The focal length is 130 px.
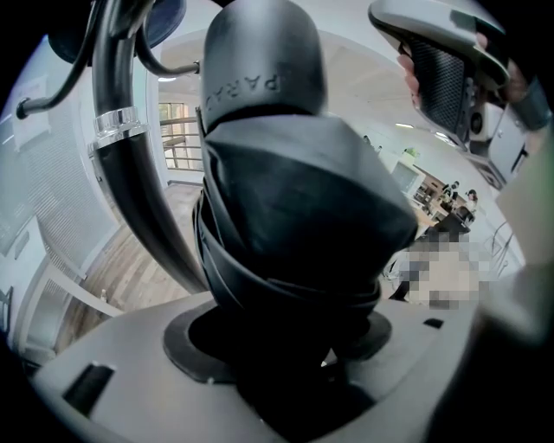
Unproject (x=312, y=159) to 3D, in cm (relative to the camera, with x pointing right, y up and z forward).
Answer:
(1.6, 3.1, 5.8)

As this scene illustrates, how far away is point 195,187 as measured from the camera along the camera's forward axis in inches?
69.97

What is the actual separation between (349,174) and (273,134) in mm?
43

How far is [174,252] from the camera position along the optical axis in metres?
0.137

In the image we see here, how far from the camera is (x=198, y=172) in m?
1.871

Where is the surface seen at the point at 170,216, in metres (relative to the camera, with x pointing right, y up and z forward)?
(-0.123, 0.008, 0.121)

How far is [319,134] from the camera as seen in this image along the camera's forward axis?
0.189 feet

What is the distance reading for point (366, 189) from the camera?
61mm

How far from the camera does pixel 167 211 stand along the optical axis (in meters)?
0.116

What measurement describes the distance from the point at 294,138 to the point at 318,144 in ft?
0.039

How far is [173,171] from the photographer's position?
1.804m

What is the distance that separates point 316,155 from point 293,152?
0.036 feet

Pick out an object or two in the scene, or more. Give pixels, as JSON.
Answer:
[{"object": "umbrella", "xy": [294, 217]}]

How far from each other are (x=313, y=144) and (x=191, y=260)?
0.216 meters

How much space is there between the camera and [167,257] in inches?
5.20
